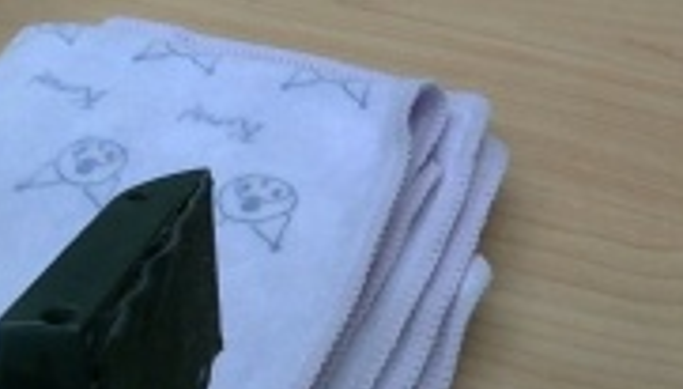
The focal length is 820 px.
From this vantage point, how far off is point column 567, row 228? In cm, please.
About 23.2 cm

From this vantage point, how far off is point column 66, row 149? In cm, please.
About 24.2 cm

From this vantage point, how far off is point column 254, row 281? In cm, please.
About 20.0 cm

From this vantage point, how far off is point column 152, row 43? In cm, please.
About 27.2 cm

From this vantage point, how far off is point column 647, row 322? In cm, please.
About 20.6 cm

From this vantage point, how far off is point column 186, row 251? In cm, please.
About 8.8 cm

How far from the camera would you say point column 375, row 118 is? In cm, please.
About 23.8 cm

